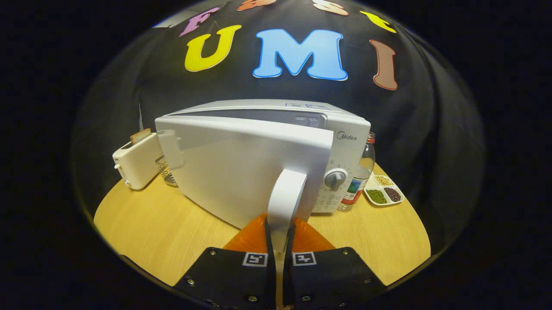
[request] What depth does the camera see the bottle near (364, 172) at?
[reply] The camera depth at the bottle near (364, 172) is 233 millimetres.
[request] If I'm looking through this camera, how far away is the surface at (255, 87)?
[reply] Relative to the camera, the surface at (255, 87) sits at a depth of 466 millimetres.
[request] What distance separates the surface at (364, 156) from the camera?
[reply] The estimated depth of the surface at (364, 156) from the camera is 223 millimetres.
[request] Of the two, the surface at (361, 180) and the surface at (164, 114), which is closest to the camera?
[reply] From the camera's viewpoint, the closer of the surface at (361, 180) and the surface at (164, 114) is the surface at (361, 180).
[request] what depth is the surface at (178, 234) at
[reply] The depth of the surface at (178, 234) is 207 millimetres.
